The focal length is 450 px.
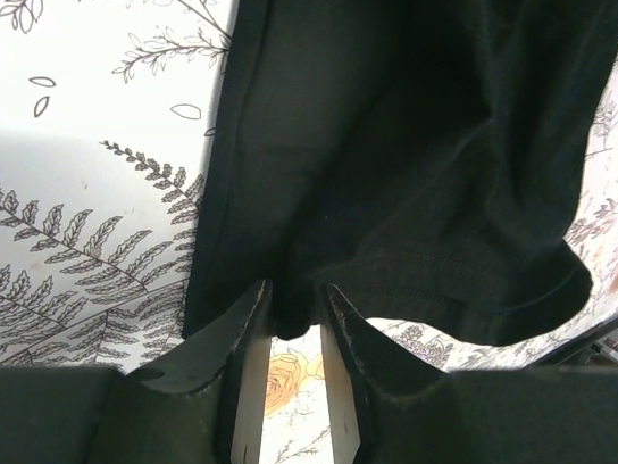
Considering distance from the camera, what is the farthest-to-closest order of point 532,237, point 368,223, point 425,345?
point 425,345 > point 532,237 > point 368,223

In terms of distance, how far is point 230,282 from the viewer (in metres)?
0.151

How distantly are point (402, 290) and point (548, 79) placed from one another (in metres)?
0.103

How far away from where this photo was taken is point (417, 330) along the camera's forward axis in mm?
250

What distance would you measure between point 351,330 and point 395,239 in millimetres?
91

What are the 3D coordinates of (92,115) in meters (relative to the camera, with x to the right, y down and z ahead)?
(-0.052, -0.028, 0.105)

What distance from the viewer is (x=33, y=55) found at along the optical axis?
9.3 centimetres

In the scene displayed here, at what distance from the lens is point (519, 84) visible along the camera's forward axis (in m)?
0.180

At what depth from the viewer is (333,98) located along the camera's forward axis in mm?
141

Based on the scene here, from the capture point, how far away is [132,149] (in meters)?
0.114

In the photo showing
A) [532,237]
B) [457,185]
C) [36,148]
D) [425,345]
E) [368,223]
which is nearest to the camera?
[36,148]

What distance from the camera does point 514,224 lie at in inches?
7.82

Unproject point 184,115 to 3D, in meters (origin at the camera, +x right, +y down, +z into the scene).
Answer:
(-0.033, -0.031, 0.118)

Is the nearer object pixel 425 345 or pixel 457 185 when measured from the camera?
pixel 457 185

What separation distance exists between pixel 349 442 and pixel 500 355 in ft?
1.111

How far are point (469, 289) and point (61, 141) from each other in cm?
18.0

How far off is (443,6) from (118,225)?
11.3 centimetres

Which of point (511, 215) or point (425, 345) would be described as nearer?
point (511, 215)

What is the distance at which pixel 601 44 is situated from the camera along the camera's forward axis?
0.181 meters

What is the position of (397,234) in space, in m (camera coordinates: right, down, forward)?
(0.036, 0.001, 0.183)

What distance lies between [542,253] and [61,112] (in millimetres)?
203

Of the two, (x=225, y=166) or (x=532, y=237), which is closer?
(x=225, y=166)

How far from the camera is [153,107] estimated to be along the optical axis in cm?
11.2
